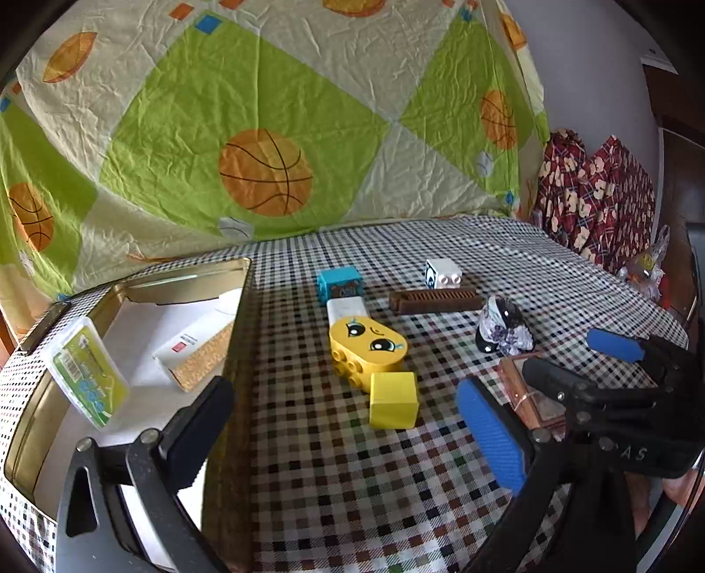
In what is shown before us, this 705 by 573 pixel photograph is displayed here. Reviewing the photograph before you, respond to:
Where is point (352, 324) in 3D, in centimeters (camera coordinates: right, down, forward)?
(0.6, 1.7, 20.5)

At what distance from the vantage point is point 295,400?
7.08 inches

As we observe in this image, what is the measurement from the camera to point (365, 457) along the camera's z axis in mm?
140

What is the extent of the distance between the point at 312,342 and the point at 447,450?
0.144 metres

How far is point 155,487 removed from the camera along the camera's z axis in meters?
0.043

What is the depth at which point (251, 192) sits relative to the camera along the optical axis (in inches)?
15.67

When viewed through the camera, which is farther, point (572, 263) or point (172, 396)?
point (572, 263)

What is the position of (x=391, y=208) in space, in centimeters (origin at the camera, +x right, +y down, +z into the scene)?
(9.2, -18.4, 50.5)

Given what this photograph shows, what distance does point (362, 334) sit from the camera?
194 mm

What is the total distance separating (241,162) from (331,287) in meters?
0.276

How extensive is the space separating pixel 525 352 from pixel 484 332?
0.136 feet

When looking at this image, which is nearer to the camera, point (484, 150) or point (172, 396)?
point (172, 396)

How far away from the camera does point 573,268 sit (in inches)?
13.44

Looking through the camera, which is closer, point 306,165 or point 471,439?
point 471,439

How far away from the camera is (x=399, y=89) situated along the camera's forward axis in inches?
14.97

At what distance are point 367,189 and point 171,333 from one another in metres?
0.399

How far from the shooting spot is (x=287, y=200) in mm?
427

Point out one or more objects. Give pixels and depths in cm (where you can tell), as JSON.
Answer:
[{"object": "tilted green case", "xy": [88, 370]}, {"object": "white card box", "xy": [194, 352], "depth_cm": 17.7}, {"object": "gold tin", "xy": [57, 396]}]
